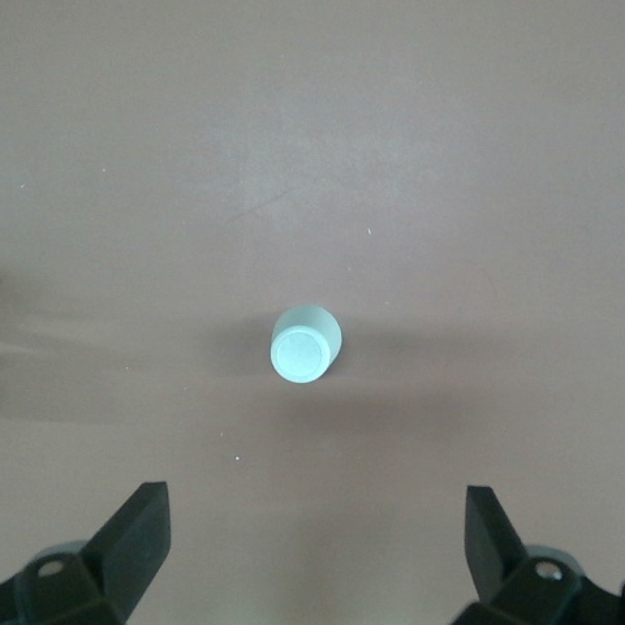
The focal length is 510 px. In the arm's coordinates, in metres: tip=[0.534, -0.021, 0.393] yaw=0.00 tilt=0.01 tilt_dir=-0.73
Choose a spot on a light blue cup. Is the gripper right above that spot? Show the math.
Light blue cup: at (307, 332)
Where the gripper would land: (339, 324)
Offset right in the picture: about -0.029 m
Offset up in the picture: about 0.004 m
Picture right, in the arm's axes = (cos(yaw), sin(yaw)) = (cos(0.00), sin(0.00)) = (1.000, 0.000)
Picture up, in the arm's axes = (-sin(yaw), cos(yaw)) = (0.000, 1.000)
Move = offset right * picture right + offset up * picture up = -0.029 * (1.000, 0.000) + 0.004 * (0.000, 1.000) = (-0.029, 0.004) m
New position = tip + move = (0.534, -0.021) + (-0.029, 0.004) = (0.505, -0.017) m
Distance to move = sqrt((-0.029)^2 + 0.004^2) = 0.029 m
Lined up (within 0.02 m)? 0.029 >= 0.02, so no
